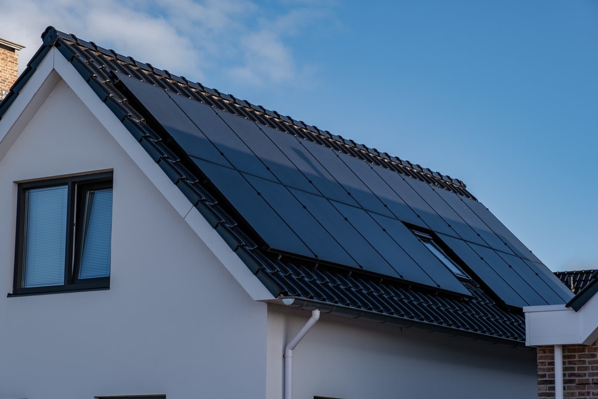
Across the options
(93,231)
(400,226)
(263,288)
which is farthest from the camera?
(400,226)

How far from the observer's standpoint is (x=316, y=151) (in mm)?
14391

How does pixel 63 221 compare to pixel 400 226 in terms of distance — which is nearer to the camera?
pixel 63 221

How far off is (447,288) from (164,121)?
4.52 m

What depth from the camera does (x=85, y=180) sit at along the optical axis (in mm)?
11391

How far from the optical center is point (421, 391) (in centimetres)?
1225

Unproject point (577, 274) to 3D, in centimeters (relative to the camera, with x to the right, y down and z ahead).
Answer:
(820, 222, 2806)

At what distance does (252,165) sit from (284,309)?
250 centimetres

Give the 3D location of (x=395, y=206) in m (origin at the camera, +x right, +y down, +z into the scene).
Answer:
(1.49, 0.10, 14.67)

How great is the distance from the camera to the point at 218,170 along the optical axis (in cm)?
1102

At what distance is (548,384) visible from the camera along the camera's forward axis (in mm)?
10133

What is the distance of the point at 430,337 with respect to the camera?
12.6m

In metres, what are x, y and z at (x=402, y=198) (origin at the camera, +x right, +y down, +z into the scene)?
(1.67, -0.01, 15.35)

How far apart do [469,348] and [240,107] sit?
4753mm

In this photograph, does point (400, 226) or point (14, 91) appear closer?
point (14, 91)

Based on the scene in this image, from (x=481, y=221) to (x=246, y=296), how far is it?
9042mm

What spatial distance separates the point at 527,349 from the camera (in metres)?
14.6

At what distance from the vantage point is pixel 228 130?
1254 centimetres

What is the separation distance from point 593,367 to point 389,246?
369cm

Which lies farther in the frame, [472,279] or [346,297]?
[472,279]

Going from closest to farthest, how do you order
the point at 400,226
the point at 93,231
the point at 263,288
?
1. the point at 263,288
2. the point at 93,231
3. the point at 400,226

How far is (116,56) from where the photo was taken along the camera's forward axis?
12.4 metres

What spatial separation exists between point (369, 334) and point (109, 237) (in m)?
3.28
